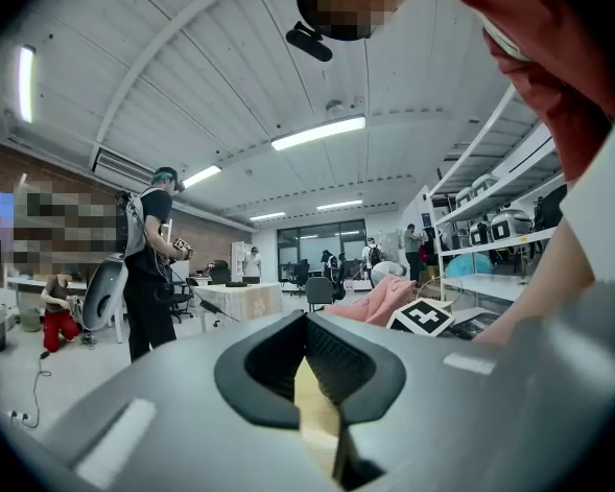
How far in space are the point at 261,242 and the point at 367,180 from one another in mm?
3657

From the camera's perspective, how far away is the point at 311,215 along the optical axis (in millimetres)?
4817

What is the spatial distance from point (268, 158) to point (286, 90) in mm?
1341

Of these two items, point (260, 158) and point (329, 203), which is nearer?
point (260, 158)

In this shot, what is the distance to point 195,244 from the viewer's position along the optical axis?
3.986m

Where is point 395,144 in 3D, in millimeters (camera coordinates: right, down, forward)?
(1804, -2018, 2585)

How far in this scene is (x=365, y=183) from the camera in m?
3.905

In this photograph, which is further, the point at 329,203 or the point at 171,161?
the point at 329,203

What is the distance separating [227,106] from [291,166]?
176.4 centimetres

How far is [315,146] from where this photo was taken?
8.060 feet

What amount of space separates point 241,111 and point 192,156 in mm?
1205

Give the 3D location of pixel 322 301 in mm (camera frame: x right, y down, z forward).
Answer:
(234, 883, 2434)

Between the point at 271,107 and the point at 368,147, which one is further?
the point at 368,147

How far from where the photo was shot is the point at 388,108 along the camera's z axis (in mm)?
1573

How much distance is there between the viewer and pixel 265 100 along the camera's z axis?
1.407 metres

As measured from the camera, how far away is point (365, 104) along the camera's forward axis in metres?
1.553

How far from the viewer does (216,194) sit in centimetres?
347.5

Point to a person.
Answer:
[152, 263]
